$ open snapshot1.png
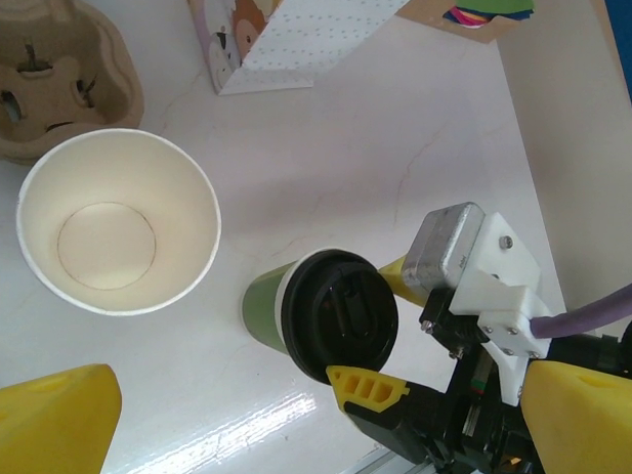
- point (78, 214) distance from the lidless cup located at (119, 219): 2.5cm
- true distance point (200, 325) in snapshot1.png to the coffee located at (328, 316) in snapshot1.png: 13.8cm
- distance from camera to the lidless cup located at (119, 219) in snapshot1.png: 27.7cm
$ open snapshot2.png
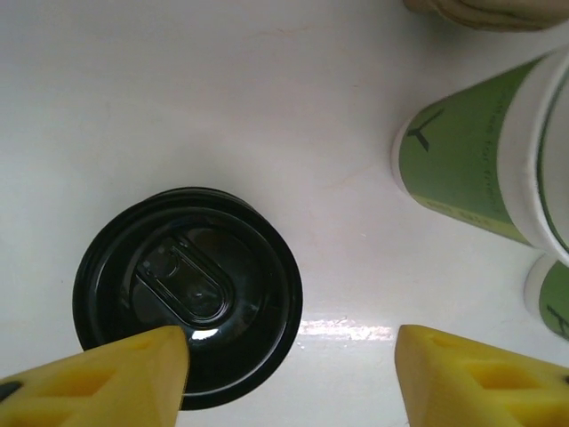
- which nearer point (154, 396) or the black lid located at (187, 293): Point (154, 396)
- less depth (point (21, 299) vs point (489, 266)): Point (21, 299)
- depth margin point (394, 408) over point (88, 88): 6.7cm
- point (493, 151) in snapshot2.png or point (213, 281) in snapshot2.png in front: Point (493, 151) in snapshot2.png
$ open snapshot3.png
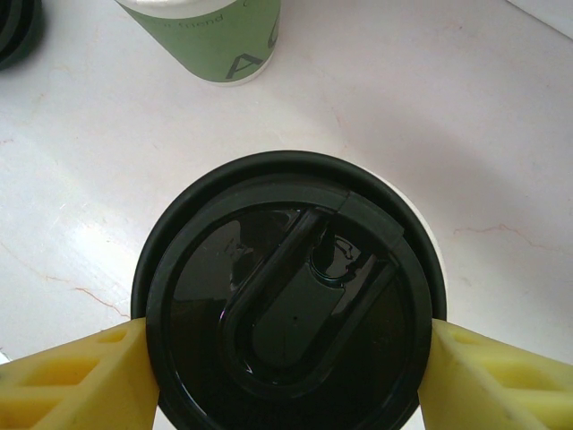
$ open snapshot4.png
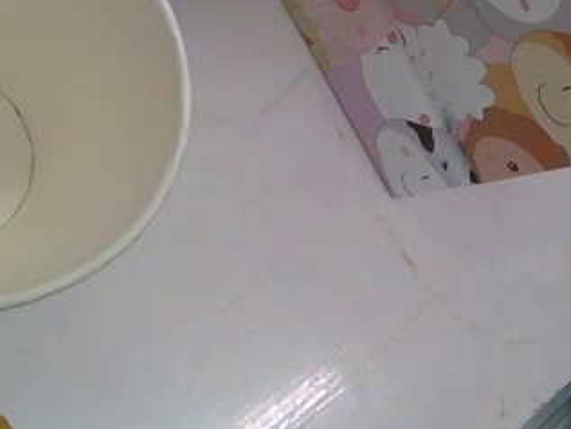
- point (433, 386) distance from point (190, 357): 13.5cm
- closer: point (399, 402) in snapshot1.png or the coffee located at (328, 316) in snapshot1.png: Point (399, 402) in snapshot1.png
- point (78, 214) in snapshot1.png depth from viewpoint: 26.5cm
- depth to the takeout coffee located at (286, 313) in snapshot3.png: 8.5cm
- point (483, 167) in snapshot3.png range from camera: 21.4cm
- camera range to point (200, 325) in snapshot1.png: 33.5cm
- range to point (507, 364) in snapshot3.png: 7.0cm
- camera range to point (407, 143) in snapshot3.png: 21.6cm
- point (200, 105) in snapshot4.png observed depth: 31.7cm
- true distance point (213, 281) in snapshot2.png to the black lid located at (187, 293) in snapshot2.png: 1.3cm
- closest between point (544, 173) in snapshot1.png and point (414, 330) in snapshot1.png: Point (414, 330) in snapshot1.png
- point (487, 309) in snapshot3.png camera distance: 21.2cm
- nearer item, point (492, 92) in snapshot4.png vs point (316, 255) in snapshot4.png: Point (492, 92) in snapshot4.png
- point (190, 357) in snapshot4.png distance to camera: 30.4cm
